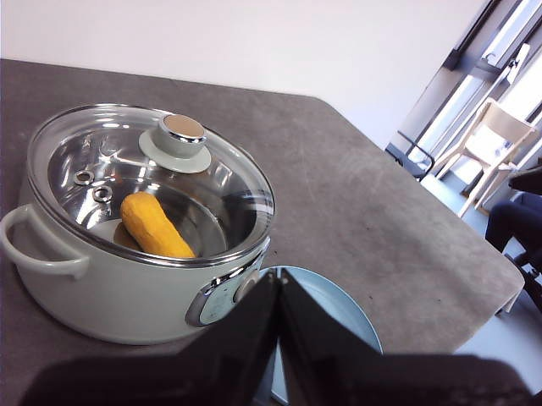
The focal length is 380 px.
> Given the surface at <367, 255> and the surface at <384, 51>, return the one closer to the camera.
surface at <367, 255>
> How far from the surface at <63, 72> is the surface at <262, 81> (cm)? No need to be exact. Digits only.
51
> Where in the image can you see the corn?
<154, 225>
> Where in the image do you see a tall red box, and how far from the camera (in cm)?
no tall red box in view
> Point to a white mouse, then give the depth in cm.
white mouse not visible
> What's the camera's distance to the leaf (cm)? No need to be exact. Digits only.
not in frame
